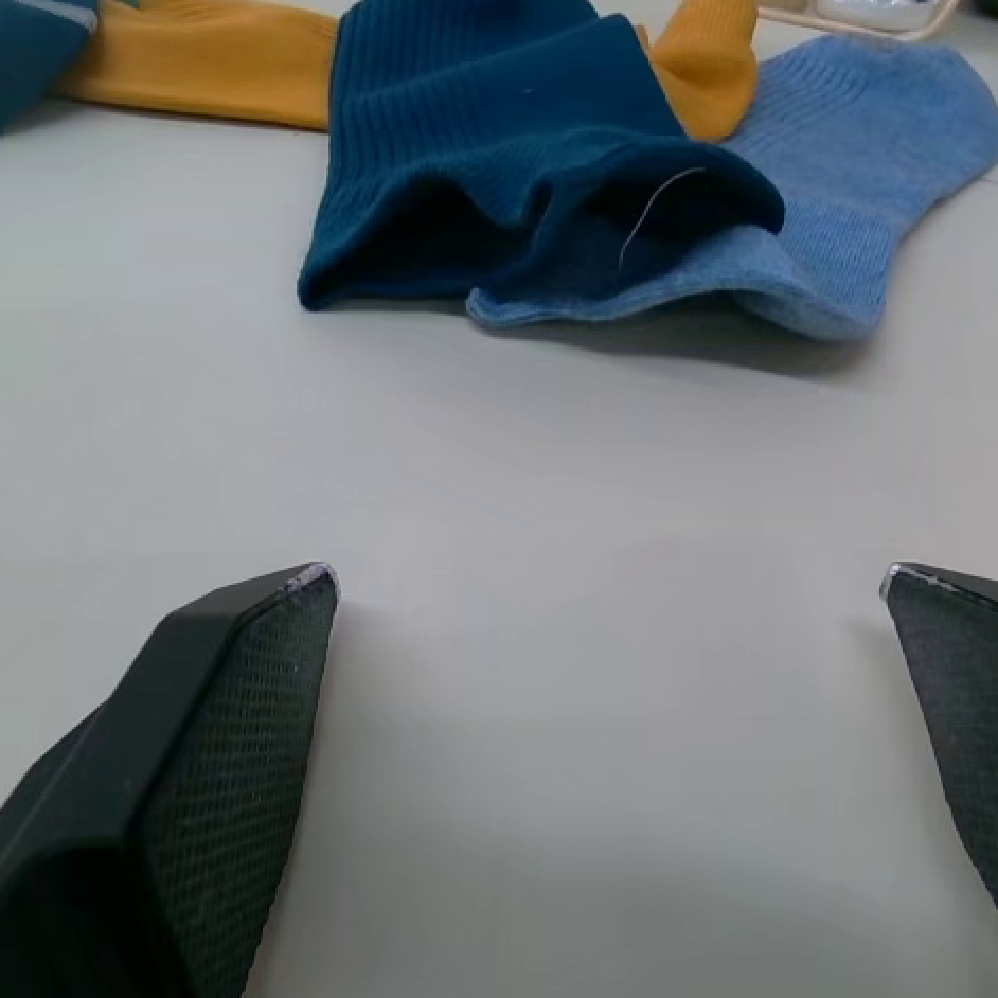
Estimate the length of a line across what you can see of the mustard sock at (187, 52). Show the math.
Physical size ≈ 5.9 cm
Opposite edges: (91, 41), (329, 70)
Size in pixels = sqrt((329 - 91)^2 + (70 - 41)^2) = 240 px
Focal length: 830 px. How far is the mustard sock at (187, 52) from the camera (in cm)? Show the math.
Depth = focal length * physical size / size in pixels = 830 * 5.9 / 240 = 20.4 cm
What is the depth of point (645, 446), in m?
0.135
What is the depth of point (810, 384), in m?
0.151
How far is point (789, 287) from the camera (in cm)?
13.9
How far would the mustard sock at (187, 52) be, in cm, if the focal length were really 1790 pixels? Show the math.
Depth = focal length * physical size / size in pixels = 1790 * 5.9 / 240 = 44.0 cm
